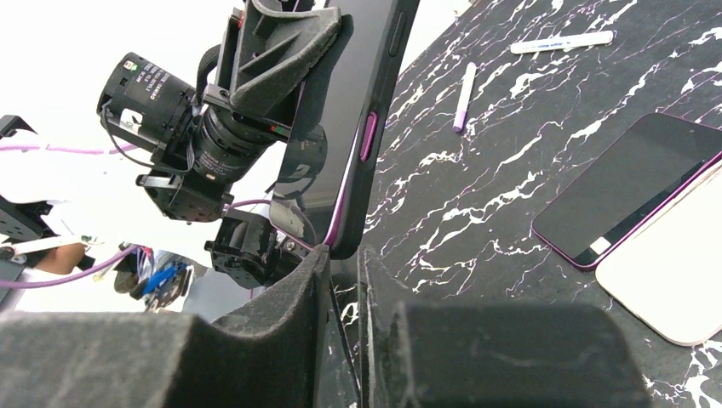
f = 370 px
Distance from the jaw tips to the purple-capped pen along the approach axis? 15.0 in
The gripper needs to line up with the purple-capped pen; what side-to-side move does that take? right by 6.4 in
Robot, how far forward along the gripper's pointing direction is the phone at column 667, row 148 from your fingertips? 5.6 in
